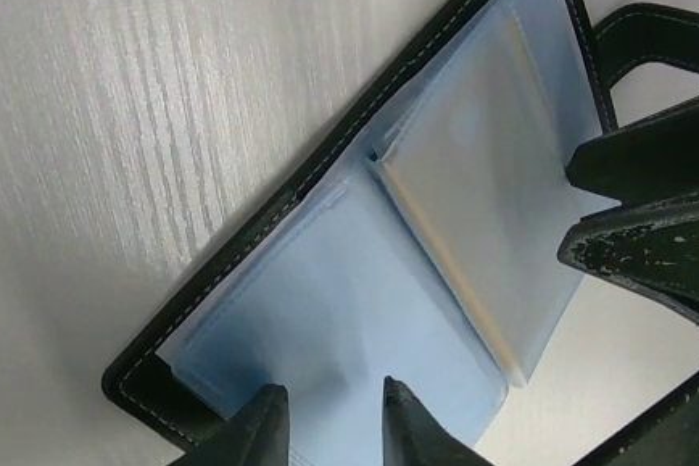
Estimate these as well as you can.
**What is the depth gap between the gripper fingertips and the open card holder near (289,291), along the approach direction only, in cm?**
Approx. 1.4 cm

**The open card holder near (289,291): left or right of the hand?**
Left

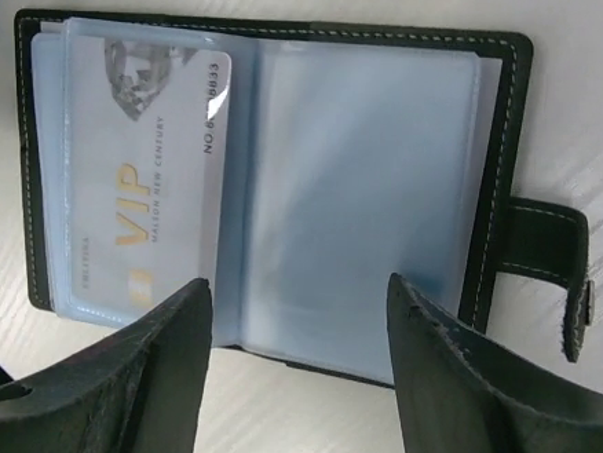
**What is the depth gap between the gripper fingertips and the pale VIP credit card near (149,192), along the approach direction only, in cm?**
Approx. 3.3 cm

**The open card holder near (500,130): left or right of the hand?**
Right

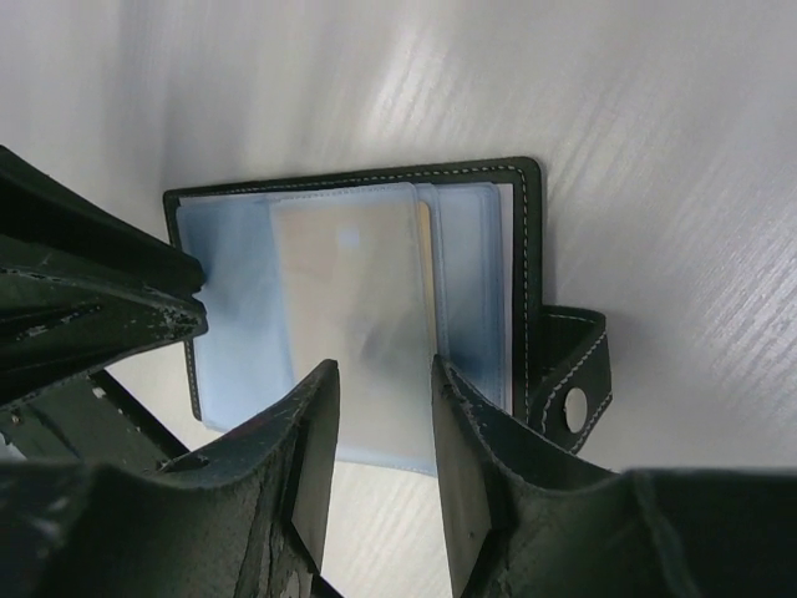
**What is the depth gap between the gripper fingertips and the pale credit card near (355,299), along the approach direction only, in cm?**
Approx. 2.1 cm

